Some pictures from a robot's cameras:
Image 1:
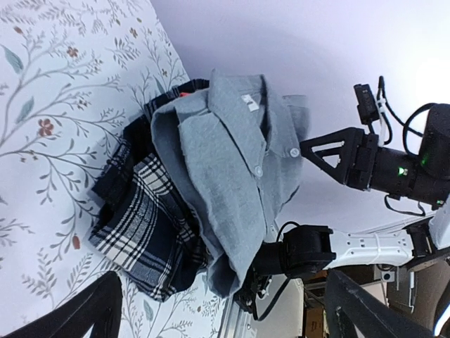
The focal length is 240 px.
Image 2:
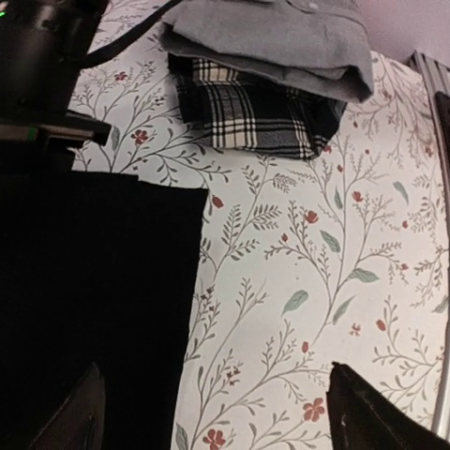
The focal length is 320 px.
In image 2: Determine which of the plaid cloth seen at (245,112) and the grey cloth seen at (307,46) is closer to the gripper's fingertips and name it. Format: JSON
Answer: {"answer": "plaid cloth"}
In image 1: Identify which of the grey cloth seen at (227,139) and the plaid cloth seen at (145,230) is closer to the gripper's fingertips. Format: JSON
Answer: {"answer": "plaid cloth"}
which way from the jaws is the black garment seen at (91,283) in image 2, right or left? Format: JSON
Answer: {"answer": "left"}
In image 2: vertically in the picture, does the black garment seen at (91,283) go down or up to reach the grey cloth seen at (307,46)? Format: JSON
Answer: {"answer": "up"}
